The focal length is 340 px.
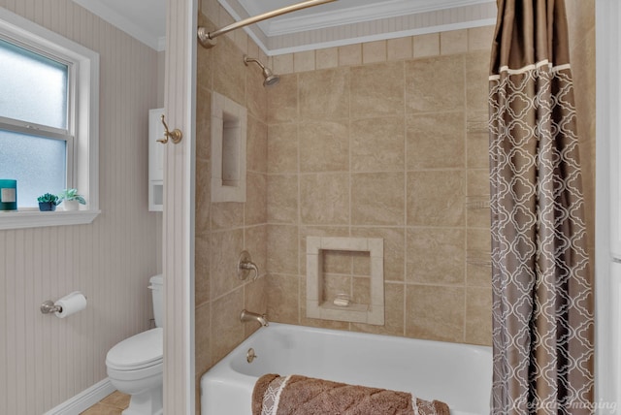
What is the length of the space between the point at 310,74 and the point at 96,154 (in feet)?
4.92

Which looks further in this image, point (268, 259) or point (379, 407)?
point (268, 259)

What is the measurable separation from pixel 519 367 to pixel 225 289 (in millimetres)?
1212

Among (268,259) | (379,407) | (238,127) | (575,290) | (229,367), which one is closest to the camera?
(575,290)

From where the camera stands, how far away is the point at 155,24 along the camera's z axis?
2508mm

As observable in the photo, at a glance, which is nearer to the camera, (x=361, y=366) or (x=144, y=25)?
(x=361, y=366)

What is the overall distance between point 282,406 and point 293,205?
1171 millimetres

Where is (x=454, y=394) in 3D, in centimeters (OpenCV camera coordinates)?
(75, 97, 176)

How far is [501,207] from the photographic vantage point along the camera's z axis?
1.06 m

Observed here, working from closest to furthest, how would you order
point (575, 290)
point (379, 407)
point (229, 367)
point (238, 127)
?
point (575, 290) → point (379, 407) → point (229, 367) → point (238, 127)

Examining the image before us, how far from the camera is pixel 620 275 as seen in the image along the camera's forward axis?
87 cm

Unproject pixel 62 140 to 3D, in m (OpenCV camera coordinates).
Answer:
(-1.61, -0.44, 2.19)

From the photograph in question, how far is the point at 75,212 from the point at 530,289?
7.76 feet

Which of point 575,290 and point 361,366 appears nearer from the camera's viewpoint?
point 575,290

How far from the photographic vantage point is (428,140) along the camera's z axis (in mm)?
1896

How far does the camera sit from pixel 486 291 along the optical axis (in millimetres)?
1818

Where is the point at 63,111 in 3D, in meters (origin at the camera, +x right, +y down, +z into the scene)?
(-1.63, -0.63, 2.22)

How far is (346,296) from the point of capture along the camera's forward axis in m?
2.07

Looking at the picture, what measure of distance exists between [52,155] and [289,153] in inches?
59.8

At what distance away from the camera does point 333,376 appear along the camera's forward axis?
195 cm

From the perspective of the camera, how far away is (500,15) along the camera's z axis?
1106 millimetres

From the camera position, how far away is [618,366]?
0.87 meters

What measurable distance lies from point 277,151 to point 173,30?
37.0 inches
